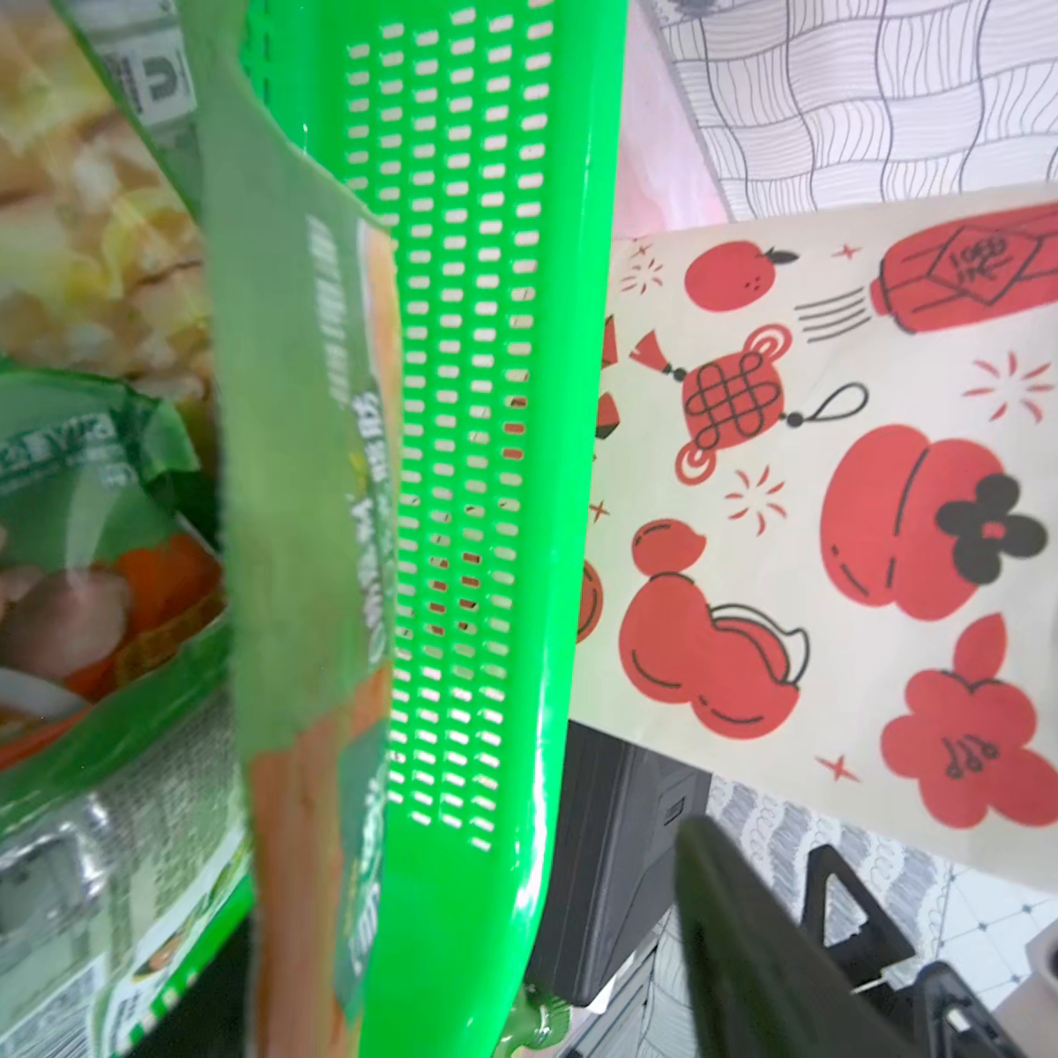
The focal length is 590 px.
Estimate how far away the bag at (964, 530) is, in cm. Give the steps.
Physical size ≈ 19.5 cm
Edges: (936, 852), (995, 191)
Size in pixels = sqrt((995 - 936)^2 + (852 - 191)^2) = 664 px
Distance = focal length * physical size / size in pixels = 590 * 19.5 / 664 = 17.3 cm
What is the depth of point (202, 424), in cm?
12.1
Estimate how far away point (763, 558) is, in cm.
20.0
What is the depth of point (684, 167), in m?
0.446
